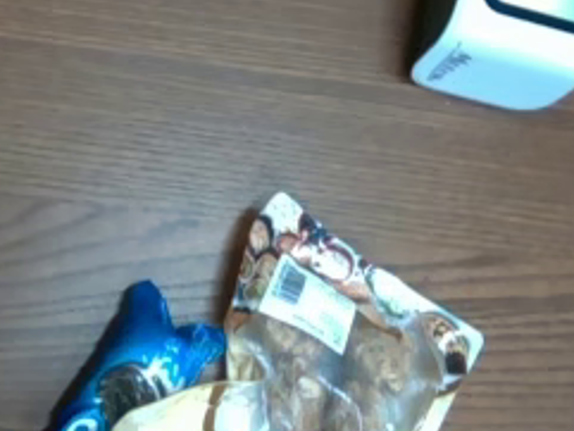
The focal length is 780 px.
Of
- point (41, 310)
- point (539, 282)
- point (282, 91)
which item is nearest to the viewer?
point (41, 310)

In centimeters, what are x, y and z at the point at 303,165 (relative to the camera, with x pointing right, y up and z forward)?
(0.8, 2.9, 46.3)

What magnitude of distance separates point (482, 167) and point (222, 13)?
0.182m

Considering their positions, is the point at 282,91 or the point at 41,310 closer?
the point at 41,310

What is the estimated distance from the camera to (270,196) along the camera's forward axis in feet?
1.488

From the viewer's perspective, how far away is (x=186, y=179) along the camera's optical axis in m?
0.439

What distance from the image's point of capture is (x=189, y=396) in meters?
0.384

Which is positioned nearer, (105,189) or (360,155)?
(105,189)

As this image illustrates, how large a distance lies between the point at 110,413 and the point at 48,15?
0.226 metres

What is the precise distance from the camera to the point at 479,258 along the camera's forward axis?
48.9 centimetres

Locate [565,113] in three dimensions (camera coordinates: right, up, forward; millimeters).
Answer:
(168, 63, 524)

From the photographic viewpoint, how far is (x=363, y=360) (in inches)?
16.35

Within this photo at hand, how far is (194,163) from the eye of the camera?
0.443 m

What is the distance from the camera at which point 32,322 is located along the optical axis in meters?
0.398

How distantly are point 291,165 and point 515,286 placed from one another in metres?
0.153

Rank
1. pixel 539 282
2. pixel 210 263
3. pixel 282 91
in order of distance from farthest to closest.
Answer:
pixel 539 282, pixel 282 91, pixel 210 263

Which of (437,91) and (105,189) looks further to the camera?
(437,91)

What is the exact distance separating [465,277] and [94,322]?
0.221m

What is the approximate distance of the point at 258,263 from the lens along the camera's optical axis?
416mm

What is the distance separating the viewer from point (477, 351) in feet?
1.523

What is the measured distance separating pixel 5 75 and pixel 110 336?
158mm

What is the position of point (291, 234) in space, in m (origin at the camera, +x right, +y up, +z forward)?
(0.001, -0.011, 0.428)

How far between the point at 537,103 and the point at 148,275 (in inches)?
10.01
